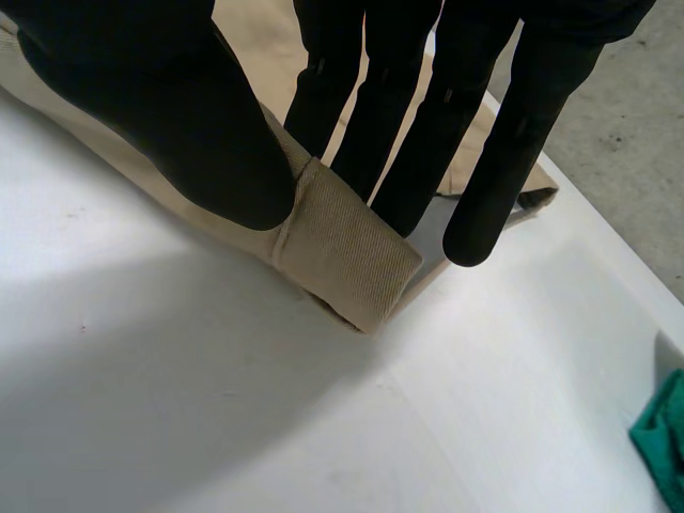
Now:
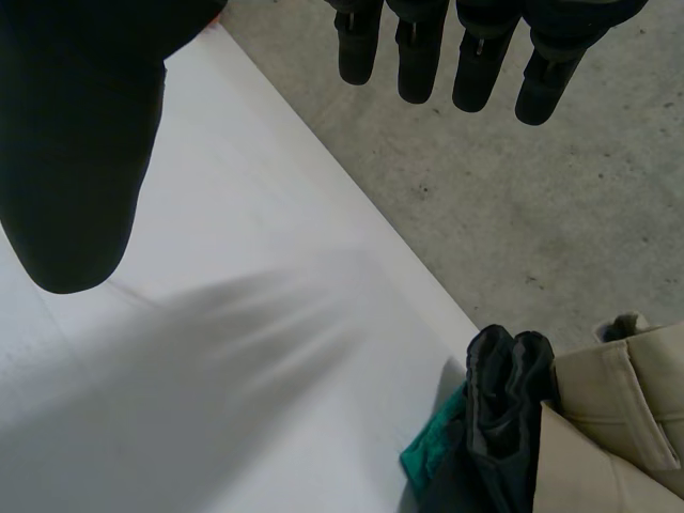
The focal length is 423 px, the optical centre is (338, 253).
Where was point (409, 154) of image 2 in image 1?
[599, 99]
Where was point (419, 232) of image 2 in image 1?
[606, 189]
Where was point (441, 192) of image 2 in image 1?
[640, 142]
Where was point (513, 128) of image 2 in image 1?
out of view
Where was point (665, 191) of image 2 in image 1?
out of view
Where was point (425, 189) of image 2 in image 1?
[618, 139]
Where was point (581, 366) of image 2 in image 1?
out of view
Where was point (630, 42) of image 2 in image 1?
out of view
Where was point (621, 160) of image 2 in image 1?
out of view
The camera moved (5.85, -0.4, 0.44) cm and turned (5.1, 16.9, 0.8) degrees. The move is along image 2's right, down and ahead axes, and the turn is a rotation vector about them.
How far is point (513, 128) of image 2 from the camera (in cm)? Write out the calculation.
Same point in image 1: out of view, so can't triangulate
Depth by eye ≈ 59.0 cm
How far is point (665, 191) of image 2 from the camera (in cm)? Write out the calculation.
Same point in image 1: out of view, so can't triangulate
Depth by eye ≈ 52.5 cm
